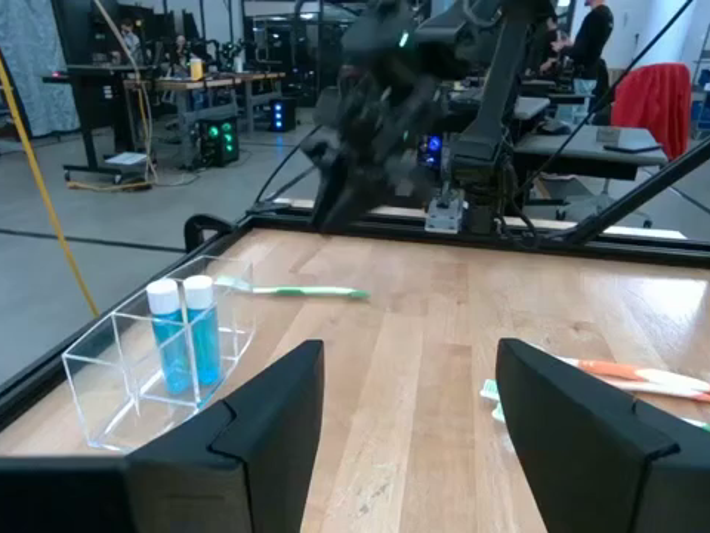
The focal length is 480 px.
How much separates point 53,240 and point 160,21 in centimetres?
244.6

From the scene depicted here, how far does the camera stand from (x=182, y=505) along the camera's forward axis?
44 mm

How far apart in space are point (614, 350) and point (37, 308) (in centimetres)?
244.7

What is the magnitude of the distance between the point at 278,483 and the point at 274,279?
1.784 feet

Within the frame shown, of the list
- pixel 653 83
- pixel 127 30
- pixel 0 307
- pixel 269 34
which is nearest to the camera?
pixel 0 307

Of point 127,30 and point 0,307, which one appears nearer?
point 0,307

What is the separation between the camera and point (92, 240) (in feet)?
9.590

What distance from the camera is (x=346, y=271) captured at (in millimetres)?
630

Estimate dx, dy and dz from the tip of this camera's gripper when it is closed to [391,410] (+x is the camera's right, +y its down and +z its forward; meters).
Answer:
(0.017, 0.096, 0.274)

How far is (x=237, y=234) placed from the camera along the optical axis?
725 millimetres

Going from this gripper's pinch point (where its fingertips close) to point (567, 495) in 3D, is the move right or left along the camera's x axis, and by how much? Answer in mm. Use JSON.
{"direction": "right", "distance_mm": 22}

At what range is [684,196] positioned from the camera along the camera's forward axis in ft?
11.597

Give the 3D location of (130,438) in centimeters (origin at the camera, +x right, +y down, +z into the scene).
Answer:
(-16.3, 12.6, 34.8)

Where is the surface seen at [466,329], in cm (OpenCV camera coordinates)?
(11.8, 6.6, 50.2)

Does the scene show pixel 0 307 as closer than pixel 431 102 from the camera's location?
No

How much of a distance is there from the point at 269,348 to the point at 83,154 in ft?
16.433

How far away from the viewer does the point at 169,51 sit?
4404mm

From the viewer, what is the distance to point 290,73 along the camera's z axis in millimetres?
5264

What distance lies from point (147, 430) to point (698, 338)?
536 mm

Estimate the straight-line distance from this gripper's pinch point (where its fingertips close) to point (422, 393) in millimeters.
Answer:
312

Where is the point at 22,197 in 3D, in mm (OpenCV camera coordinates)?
(-2555, -529, 3702)

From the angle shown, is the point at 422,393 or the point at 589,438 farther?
the point at 422,393

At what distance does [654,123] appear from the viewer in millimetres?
2933

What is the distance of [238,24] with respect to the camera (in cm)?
490.8

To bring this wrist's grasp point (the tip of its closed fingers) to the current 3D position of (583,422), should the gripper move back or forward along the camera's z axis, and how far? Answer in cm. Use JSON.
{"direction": "back", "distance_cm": 3.9}

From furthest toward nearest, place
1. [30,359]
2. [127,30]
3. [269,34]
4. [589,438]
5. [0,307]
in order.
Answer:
[269,34]
[127,30]
[0,307]
[30,359]
[589,438]

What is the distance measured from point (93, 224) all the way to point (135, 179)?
952 millimetres
